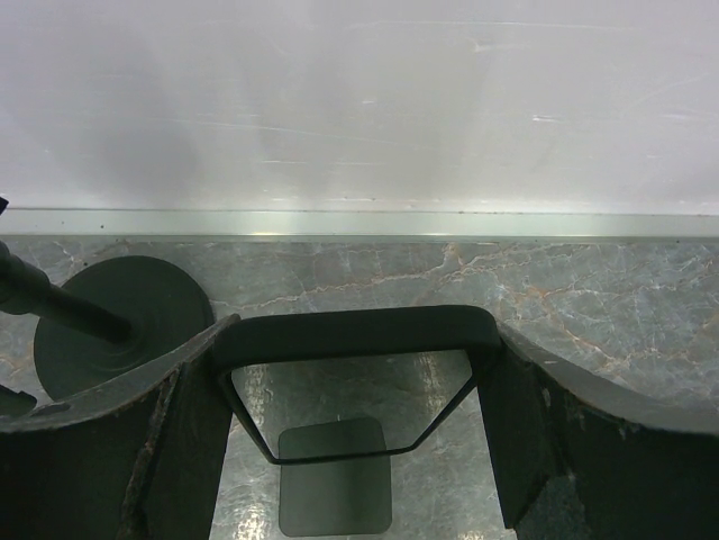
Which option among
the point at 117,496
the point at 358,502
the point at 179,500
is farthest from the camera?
the point at 358,502

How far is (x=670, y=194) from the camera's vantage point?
0.362m

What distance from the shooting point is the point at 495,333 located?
0.115 m

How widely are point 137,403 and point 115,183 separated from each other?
11.30 inches

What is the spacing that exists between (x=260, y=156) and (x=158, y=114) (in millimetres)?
66

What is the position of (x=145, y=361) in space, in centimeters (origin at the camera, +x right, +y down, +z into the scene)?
(-14.2, 5.8, 28.2)

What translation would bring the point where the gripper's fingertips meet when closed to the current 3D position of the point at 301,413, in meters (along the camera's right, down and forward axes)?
(-0.020, 0.030, 0.002)

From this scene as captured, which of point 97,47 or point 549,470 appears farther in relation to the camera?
point 97,47

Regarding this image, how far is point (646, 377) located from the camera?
328 millimetres

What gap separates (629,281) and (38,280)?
392 millimetres

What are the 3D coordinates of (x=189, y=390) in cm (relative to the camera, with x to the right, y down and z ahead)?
(-4.2, 2.8, 10.3)

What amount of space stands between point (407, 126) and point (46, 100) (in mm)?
204

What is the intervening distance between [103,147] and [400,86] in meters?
0.192

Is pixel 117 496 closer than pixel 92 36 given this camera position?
Yes

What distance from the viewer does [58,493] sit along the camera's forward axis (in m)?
0.061

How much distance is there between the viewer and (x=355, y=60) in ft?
0.735

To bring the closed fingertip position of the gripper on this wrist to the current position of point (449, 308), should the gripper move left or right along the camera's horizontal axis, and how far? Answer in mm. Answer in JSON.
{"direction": "right", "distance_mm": 23}

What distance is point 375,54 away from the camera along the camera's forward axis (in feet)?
0.724

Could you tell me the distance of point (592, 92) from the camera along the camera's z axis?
0.252 metres

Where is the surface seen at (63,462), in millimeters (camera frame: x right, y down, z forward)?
(-42, 27, 60)

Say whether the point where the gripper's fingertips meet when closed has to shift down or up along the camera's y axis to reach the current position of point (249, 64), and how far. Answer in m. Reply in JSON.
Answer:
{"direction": "up", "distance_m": 0.124}

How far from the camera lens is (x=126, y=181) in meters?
0.315

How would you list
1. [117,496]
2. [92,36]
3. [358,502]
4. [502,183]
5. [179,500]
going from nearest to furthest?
[117,496], [179,500], [92,36], [358,502], [502,183]

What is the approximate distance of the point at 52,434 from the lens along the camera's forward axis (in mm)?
59

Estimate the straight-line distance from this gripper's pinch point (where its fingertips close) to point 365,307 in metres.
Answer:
0.176

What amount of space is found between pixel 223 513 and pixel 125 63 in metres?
0.262

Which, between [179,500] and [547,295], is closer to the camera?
[179,500]
